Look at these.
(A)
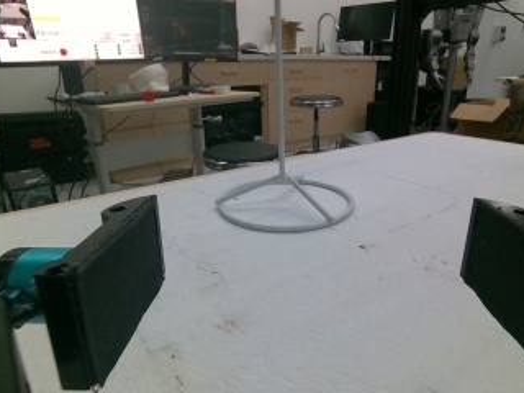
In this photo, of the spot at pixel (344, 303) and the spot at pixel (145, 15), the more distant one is the spot at pixel (145, 15).
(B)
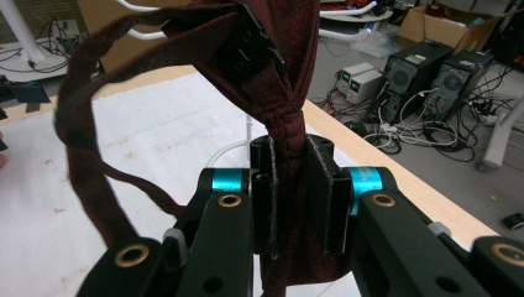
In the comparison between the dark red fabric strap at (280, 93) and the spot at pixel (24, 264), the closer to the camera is the dark red fabric strap at (280, 93).
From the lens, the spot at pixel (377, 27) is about 260.6 centimeters away.
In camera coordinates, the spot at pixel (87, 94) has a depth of 9.7 centimeters.
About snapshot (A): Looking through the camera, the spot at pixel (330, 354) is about 17.1 centimeters away.
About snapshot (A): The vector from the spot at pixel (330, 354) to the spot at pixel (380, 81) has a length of 331.4 centimeters.
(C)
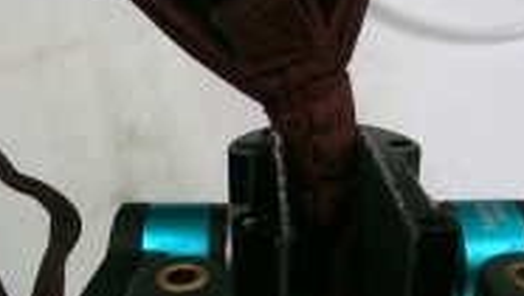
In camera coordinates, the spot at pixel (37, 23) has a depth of 31.0 centimeters.
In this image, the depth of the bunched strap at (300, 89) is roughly 10.1 centimeters.
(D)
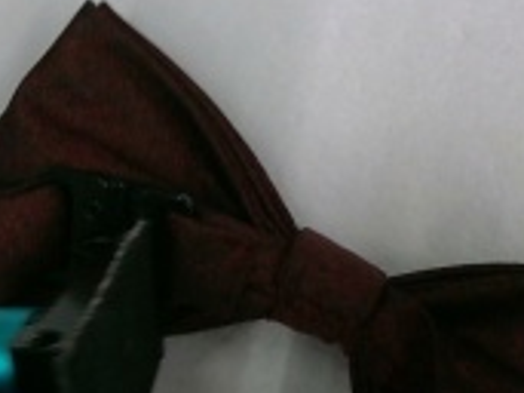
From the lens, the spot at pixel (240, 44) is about 12.5 centimeters away.
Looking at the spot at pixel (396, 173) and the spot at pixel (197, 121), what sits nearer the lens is the spot at pixel (197, 121).
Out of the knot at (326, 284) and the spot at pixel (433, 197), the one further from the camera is the spot at pixel (433, 197).
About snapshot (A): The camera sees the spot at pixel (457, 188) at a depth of 39.9 centimeters.
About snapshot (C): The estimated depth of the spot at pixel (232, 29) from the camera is 10.1 centimeters.
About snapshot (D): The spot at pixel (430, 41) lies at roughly 12.5 centimeters from the camera.
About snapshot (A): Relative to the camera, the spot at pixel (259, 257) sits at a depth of 26.2 centimeters.
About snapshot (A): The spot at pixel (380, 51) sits 301.3 centimeters from the camera.
